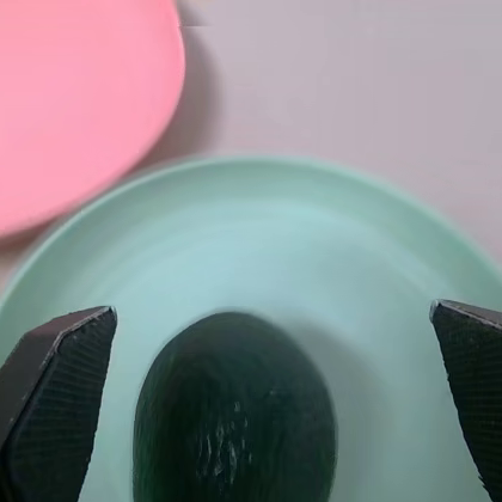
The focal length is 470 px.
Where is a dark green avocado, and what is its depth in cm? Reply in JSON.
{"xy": [236, 445], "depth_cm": 10.0}
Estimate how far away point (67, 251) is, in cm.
15.8
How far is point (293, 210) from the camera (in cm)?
18.5
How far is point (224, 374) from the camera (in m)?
0.110
